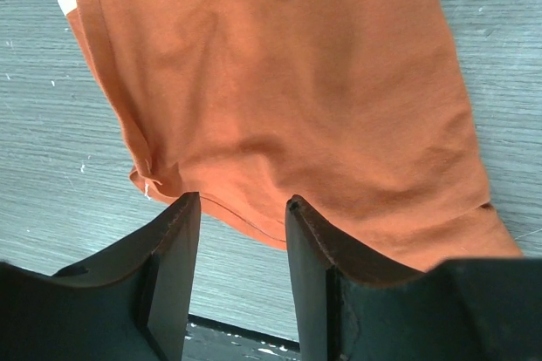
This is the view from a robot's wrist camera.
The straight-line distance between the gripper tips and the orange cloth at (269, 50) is 7.0 cm.
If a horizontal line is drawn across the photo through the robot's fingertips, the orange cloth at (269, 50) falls above it.
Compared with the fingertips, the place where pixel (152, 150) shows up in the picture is higher.
